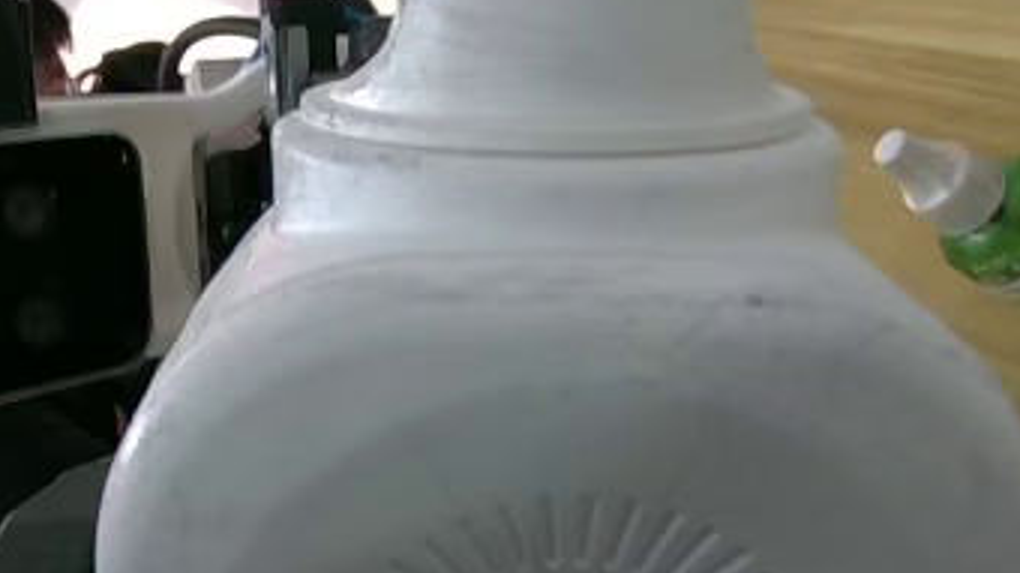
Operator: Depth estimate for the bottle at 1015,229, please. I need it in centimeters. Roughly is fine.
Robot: 40 centimeters
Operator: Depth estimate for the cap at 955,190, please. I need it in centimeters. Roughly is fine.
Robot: 39 centimeters
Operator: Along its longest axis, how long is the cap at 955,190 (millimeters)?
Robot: 42 millimeters
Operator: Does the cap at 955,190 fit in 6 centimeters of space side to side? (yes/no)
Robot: Yes
